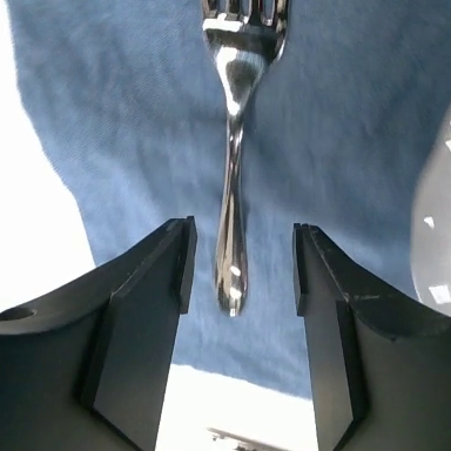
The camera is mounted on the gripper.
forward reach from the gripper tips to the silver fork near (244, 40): 1.6 inches.
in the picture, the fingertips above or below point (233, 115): Below.
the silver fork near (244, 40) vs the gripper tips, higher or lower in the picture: Higher.
